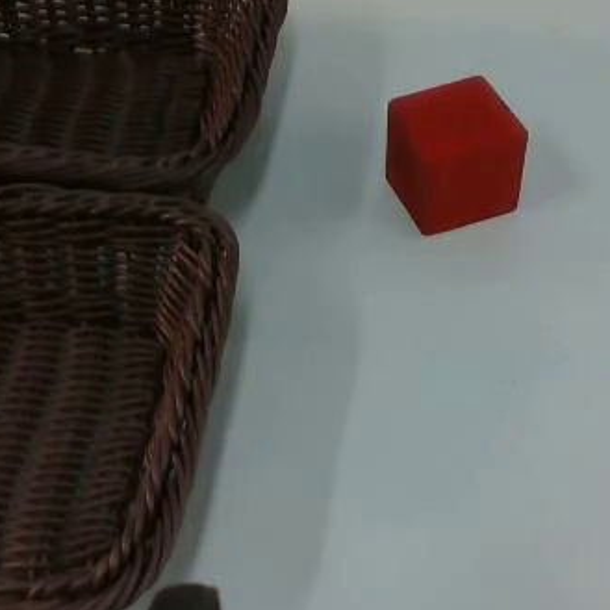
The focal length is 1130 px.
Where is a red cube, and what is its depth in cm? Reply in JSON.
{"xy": [455, 139], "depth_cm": 51.2}
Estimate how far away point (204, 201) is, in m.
0.519
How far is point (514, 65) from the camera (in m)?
0.622
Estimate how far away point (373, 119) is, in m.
0.600
